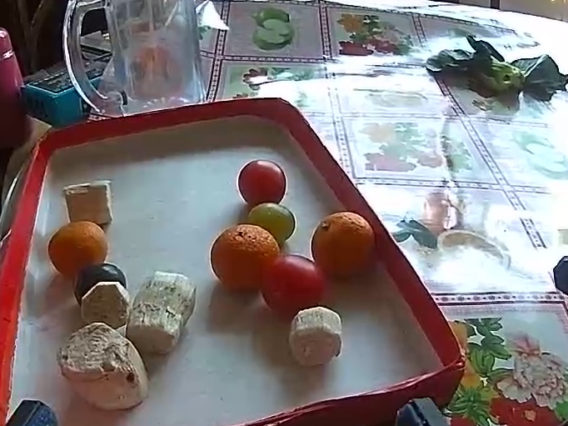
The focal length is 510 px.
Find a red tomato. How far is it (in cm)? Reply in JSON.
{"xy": [293, 283], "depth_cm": 24.4}
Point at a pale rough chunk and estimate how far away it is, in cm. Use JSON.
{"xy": [103, 366], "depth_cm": 20.9}
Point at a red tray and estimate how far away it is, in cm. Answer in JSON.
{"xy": [418, 298], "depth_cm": 23.2}
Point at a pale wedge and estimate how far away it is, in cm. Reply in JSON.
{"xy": [89, 202], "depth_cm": 32.1}
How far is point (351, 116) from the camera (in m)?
0.45
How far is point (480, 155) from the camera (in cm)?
38.3
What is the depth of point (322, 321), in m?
0.23
